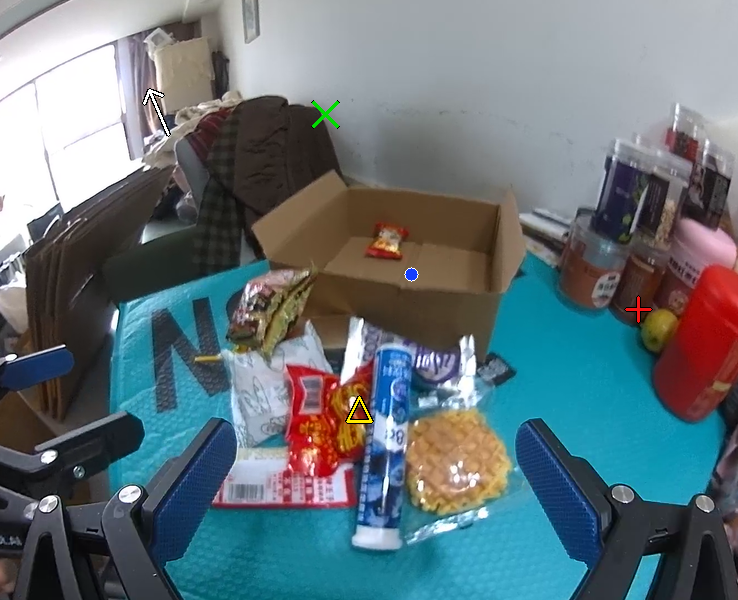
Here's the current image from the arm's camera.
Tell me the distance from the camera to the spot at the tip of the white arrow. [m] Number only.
2.206
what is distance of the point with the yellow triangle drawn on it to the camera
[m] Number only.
0.249
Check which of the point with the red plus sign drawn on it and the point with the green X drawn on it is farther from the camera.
point with the green X drawn on it
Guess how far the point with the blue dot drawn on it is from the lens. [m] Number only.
0.455
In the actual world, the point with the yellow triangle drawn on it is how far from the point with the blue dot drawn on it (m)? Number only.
0.246
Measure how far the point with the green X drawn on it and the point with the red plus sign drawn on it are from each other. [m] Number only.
1.247
